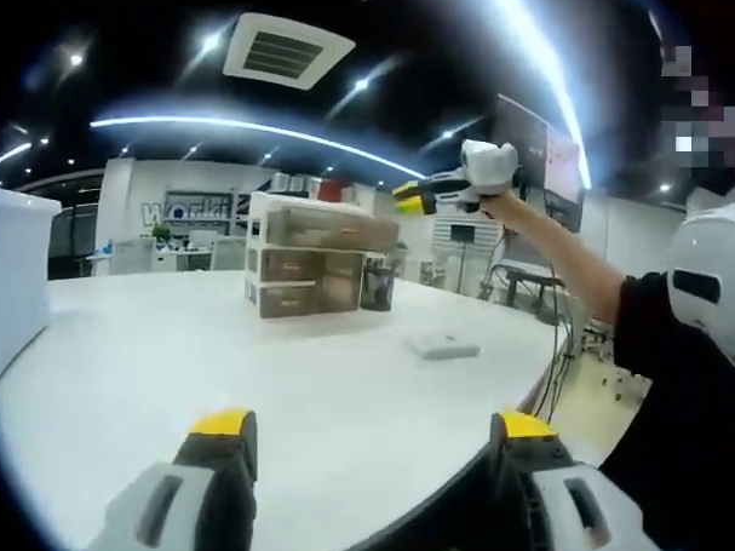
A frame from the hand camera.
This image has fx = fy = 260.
Between the dark cylindrical pen cup at pixel x=377, y=285 and the round white tabletop at pixel x=164, y=350, which is nearer the lens?
=> The round white tabletop
hey which is further back, point x=181, y=144 or point x=367, y=87
=> Point x=181, y=144
Distance of point x=268, y=205 relative to the dark cylindrical pen cup at pixel x=377, y=285?
=> 333 mm
